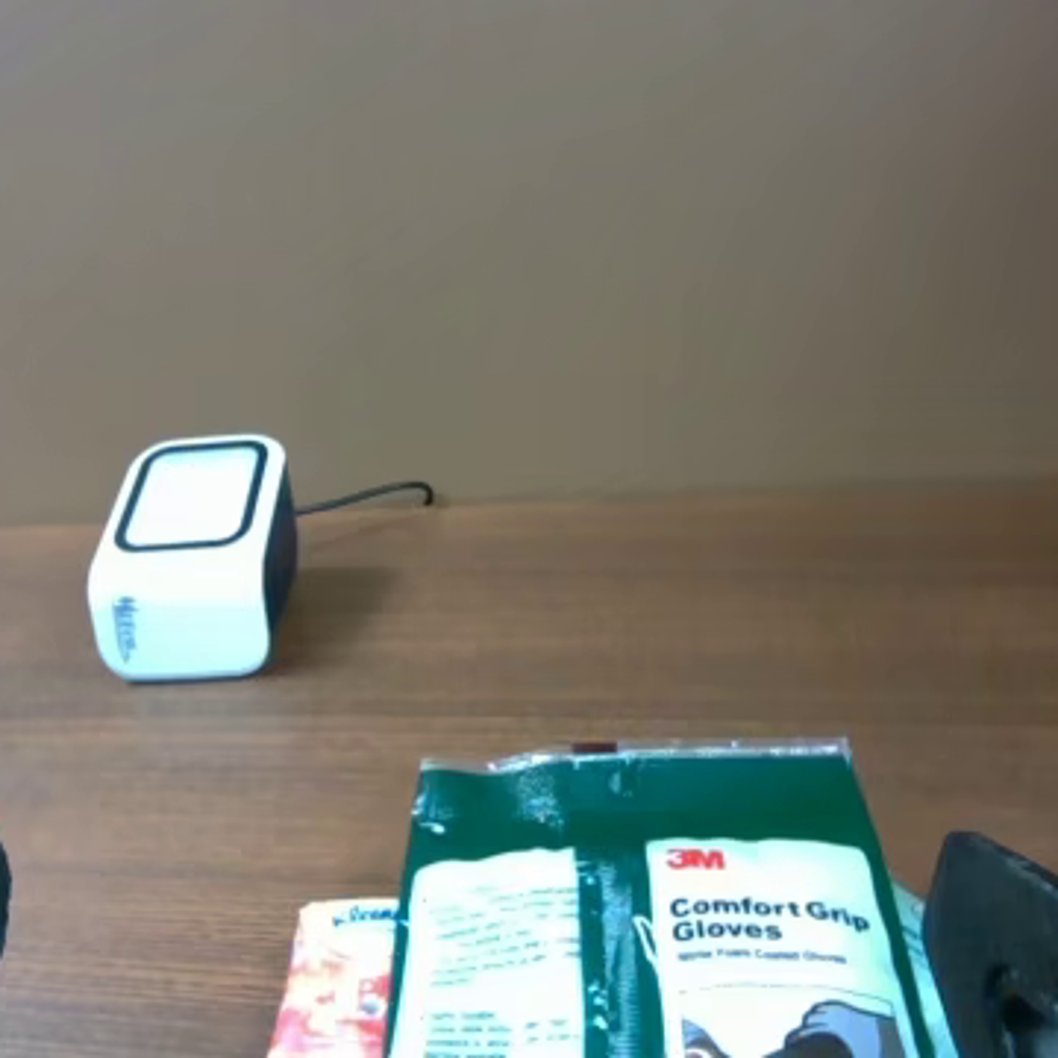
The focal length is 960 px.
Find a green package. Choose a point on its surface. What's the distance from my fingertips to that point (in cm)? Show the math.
Where the fingertips would meet: at (465, 876), depth: about 9.5 cm
Green package: at (648, 912), depth: about 25.0 cm
Ahead = object depth - fingertip depth = 25.0 - 9.5 = 15.5 cm
Right of the fingertips: about 4.8 cm
Down from the fingertips: about 6.7 cm
Distance = sqrt(ahead^2 + right^2 + down^2) = sqrt(15.5^2 + 4.8^2 + 6.7^2) = 17.6 cm
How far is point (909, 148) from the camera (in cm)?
51.9
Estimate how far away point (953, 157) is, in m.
0.518
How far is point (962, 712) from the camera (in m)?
0.393
